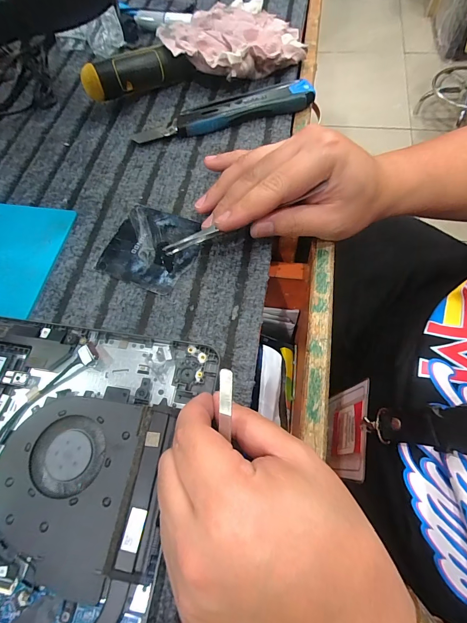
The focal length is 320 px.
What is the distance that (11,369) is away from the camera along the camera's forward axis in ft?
0.749

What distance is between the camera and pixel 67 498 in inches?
7.54

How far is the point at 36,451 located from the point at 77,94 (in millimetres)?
400

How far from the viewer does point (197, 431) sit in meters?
0.161

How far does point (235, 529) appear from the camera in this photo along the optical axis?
12.5cm

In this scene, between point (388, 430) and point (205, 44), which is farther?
point (205, 44)

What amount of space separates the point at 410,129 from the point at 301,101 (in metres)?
1.518

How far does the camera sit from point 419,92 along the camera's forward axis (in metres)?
1.619

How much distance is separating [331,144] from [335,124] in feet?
5.163

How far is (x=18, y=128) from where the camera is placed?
365 mm

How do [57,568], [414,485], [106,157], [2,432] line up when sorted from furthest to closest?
[106,157]
[414,485]
[2,432]
[57,568]

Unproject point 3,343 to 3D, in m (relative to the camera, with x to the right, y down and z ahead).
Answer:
(-0.171, 0.024, 0.238)

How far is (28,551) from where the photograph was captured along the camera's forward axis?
18.2cm

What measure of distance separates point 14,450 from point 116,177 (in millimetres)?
254

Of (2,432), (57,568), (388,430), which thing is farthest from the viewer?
(388,430)

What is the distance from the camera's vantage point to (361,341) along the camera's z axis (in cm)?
42.5

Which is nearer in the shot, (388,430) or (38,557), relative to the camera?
(38,557)

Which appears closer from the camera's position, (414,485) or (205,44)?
(414,485)

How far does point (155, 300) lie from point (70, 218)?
127mm

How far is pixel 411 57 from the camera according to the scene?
5.678ft

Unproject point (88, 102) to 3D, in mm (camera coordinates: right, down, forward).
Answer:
(-169, -243, 372)

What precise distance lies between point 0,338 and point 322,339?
0.242m

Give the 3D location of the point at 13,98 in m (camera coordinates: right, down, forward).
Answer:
(-0.271, -0.261, 0.393)
